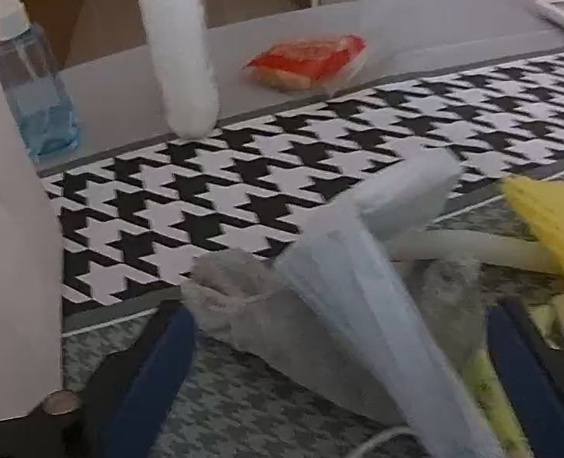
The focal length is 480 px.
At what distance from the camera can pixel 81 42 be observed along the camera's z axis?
2324 mm

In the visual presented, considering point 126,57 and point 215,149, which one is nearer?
point 215,149

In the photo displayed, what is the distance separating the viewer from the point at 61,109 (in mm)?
295

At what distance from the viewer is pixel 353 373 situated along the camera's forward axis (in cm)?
16.2

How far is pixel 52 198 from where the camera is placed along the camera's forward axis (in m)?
0.274

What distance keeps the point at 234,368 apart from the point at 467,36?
34.4cm

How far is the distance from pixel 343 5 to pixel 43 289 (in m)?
0.385

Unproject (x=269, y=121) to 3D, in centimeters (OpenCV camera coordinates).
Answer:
(-0.8, -7.0, 30.6)

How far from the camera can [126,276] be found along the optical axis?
0.748 ft

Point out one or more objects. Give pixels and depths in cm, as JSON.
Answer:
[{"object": "face mask", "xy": [382, 321], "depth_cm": 12.5}]

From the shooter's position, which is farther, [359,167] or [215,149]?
[215,149]

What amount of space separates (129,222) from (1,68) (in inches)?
5.21

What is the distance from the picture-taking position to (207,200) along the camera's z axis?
0.851 feet

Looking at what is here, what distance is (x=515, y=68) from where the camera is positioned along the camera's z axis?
0.332 meters

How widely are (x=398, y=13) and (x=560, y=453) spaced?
0.432 metres

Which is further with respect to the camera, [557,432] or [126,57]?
[126,57]

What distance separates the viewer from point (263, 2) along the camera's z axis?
7.963 ft

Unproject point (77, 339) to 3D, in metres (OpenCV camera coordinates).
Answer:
(-0.095, 0.053, 0.204)
